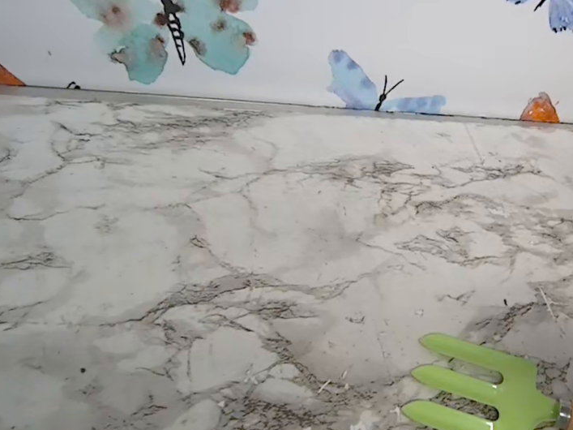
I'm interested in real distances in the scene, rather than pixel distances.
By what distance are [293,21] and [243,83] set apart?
0.077 m

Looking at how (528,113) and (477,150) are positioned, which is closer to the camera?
(477,150)

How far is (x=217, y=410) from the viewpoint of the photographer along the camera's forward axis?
351mm

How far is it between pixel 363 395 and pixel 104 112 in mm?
319

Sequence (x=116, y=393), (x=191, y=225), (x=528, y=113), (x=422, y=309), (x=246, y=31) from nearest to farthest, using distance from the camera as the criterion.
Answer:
1. (x=116, y=393)
2. (x=422, y=309)
3. (x=191, y=225)
4. (x=246, y=31)
5. (x=528, y=113)

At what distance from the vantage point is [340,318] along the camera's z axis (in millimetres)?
394

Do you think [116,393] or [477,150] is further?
[477,150]

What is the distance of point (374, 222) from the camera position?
457mm

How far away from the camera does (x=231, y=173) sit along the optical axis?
0.487m

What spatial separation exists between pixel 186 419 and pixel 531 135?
435 millimetres

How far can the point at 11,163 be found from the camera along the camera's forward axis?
1.569 feet

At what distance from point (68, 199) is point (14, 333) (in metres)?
0.106

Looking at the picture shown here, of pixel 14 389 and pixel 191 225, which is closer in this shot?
pixel 14 389

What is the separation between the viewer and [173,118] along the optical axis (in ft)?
1.732

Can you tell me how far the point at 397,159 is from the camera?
20.32 inches

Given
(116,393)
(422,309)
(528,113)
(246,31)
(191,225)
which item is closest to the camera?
(116,393)

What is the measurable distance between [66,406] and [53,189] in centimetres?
16.5

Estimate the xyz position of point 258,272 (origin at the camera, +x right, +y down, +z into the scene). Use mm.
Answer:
(-15, 39, 419)

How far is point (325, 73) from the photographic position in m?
0.558

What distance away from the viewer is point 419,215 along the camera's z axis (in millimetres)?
466

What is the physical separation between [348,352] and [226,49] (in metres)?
0.295

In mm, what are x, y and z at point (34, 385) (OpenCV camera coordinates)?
(-132, 90, 362)

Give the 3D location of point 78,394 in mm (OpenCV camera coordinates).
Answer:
(-109, 96, 358)
